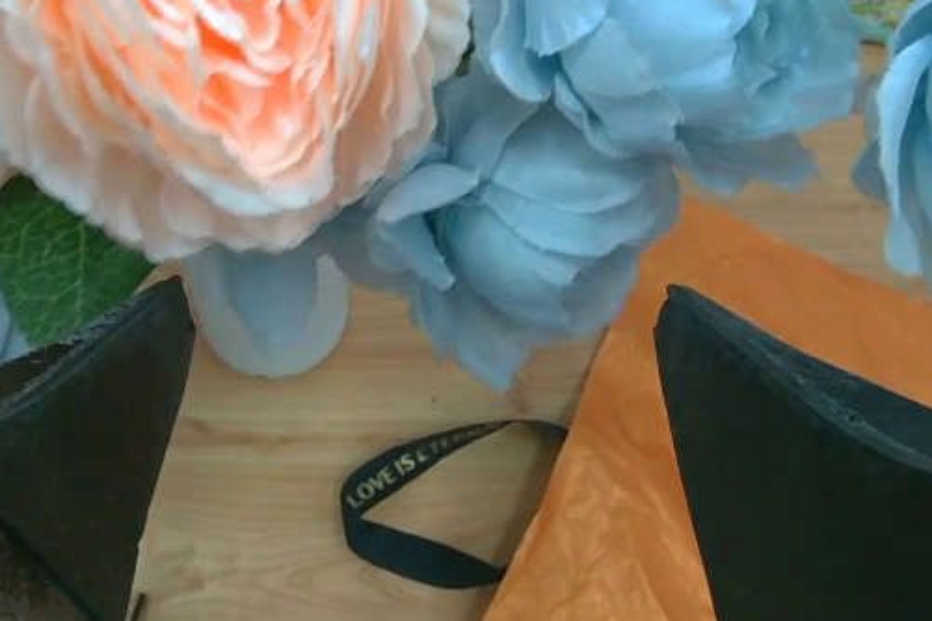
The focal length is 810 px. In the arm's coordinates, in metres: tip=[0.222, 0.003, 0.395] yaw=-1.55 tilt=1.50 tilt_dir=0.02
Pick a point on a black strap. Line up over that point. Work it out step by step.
Black strap: pixel (386, 547)
Going straight down, the gripper lands at: (423, 294)
Offset right in the image ≈ -0.011 m
Offset up in the image ≈ 0.034 m, after correcting for the viewing angle (in raw pixels, the point is below the landing spot)
Image right, in the arm's axes = (cos(yaw), sin(yaw)) = (cos(-1.55), sin(-1.55)) = (0.021, -1.000)
Image up, in the arm's axes = (-sin(yaw), cos(yaw)) = (1.000, 0.021)
Move = offset right × image right + offset up × image up = -0.011 × (0.021, -1.000) + 0.034 × (1.000, 0.021) = (0.034, 0.012) m
Target = tip + move = (0.222, 0.003) + (0.034, 0.012) = (0.256, 0.015) m
Length of the move = √(0.034² + 0.012²) = 0.036 m
Lined up to begin with (within 0.02 m)? 0.036 ≥ 0.02, so no
